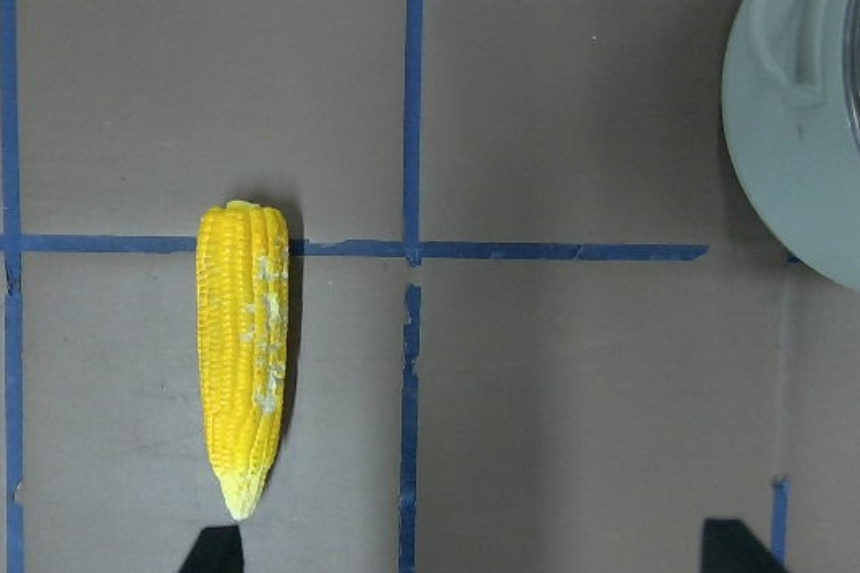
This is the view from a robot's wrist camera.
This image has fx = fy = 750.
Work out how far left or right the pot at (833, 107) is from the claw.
183 millimeters to the right
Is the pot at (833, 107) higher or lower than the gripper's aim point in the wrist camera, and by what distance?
112 millimeters up
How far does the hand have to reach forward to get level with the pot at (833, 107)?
Around 202 millimeters
